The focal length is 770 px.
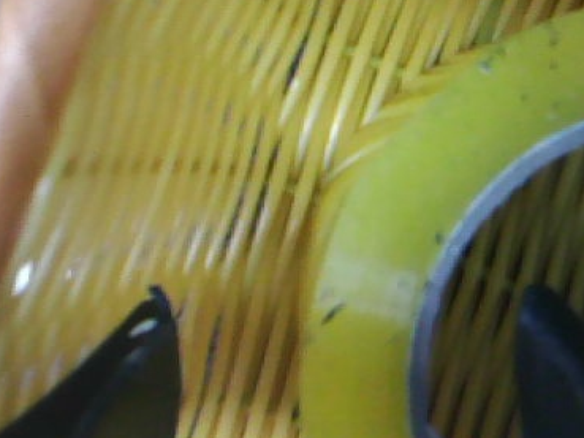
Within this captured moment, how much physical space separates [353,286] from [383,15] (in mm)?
63

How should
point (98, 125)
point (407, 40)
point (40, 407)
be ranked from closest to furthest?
point (40, 407), point (98, 125), point (407, 40)

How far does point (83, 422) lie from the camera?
0.09 meters

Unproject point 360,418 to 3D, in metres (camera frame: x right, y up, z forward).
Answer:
(0.009, -0.027, 0.108)

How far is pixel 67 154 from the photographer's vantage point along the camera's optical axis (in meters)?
0.12

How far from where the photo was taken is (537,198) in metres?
0.15

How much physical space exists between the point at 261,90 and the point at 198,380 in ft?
0.18

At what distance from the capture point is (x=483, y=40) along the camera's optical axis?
14.6 cm

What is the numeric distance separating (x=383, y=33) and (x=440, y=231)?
55 millimetres

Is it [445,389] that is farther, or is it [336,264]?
[445,389]

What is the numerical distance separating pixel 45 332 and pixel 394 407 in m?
0.06

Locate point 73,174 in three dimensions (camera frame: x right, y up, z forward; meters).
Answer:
(-0.033, 0.007, 0.120)

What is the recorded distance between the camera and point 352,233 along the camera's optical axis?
0.11 meters

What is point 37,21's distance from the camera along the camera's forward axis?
0.10 m

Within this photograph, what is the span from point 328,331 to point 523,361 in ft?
0.09

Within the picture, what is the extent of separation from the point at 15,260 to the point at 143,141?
0.03m

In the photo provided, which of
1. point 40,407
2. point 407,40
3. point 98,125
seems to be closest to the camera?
point 40,407

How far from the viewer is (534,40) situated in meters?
0.10

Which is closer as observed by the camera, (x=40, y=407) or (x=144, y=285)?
(x=40, y=407)

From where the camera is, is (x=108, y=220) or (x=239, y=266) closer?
(x=108, y=220)

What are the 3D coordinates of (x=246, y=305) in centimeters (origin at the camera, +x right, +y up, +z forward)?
(-0.9, -1.7, 15.2)

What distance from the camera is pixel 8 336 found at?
11.9cm

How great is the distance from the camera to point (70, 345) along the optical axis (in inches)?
5.10
